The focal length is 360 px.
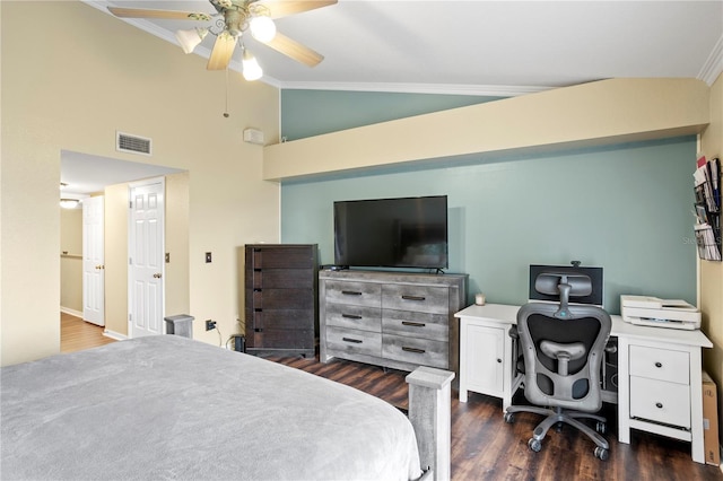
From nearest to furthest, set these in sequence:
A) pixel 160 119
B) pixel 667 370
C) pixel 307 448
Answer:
pixel 307 448, pixel 667 370, pixel 160 119

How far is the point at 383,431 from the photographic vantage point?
3.87ft

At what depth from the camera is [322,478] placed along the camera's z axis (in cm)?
95

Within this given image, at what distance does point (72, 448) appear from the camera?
1.03 metres

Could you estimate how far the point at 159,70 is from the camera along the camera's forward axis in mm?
3414

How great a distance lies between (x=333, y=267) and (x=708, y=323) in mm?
3030

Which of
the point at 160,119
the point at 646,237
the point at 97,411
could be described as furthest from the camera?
the point at 160,119

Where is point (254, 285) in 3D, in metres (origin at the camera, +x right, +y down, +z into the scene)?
(-1.15, 0.48, 3.95)

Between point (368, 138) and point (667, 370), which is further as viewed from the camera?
point (368, 138)

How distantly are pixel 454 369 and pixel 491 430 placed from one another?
2.23 feet

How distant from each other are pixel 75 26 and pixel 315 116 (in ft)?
7.57

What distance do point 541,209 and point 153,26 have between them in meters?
3.84

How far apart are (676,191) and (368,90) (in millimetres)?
2927

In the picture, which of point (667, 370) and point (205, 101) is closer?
point (667, 370)

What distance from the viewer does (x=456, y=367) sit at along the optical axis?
3.13 metres

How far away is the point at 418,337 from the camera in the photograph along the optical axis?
332 cm

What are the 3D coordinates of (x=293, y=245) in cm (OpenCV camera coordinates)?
(-74, 5, 393)

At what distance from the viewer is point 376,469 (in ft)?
3.58

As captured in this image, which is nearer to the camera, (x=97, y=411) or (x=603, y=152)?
(x=97, y=411)

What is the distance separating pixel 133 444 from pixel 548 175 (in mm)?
3297

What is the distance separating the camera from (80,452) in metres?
1.01

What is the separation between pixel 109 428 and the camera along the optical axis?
3.70ft

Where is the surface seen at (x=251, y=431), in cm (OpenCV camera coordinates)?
(-33, 58, 111)
